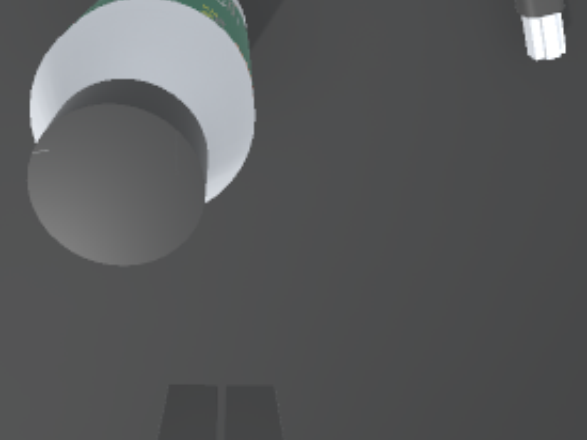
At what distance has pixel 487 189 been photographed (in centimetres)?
22.9

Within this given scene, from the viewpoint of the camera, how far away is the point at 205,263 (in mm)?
235

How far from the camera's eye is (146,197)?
102 millimetres

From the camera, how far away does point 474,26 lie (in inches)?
7.80

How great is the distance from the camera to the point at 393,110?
21.1 centimetres

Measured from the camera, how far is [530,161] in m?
0.225

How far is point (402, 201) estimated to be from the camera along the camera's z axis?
22.9cm

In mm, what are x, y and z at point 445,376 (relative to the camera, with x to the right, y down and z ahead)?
(69, 70, 276)

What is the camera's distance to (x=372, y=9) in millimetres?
193

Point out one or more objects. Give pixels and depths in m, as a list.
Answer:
- bottle [141, 116]: 0.095 m
